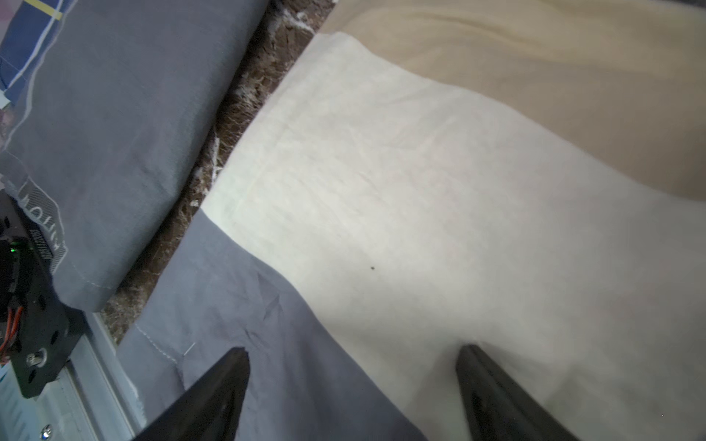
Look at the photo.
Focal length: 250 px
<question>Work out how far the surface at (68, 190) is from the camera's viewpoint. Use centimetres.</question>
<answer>~19 centimetres</answer>
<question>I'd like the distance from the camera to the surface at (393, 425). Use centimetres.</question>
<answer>~10 centimetres</answer>
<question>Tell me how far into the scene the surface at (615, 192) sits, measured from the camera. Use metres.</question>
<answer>~0.09 metres</answer>
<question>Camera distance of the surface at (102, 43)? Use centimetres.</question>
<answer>~20 centimetres</answer>
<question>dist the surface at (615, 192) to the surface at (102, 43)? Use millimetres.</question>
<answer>~340 millimetres</answer>
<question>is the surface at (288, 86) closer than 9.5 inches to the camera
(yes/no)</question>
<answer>yes</answer>
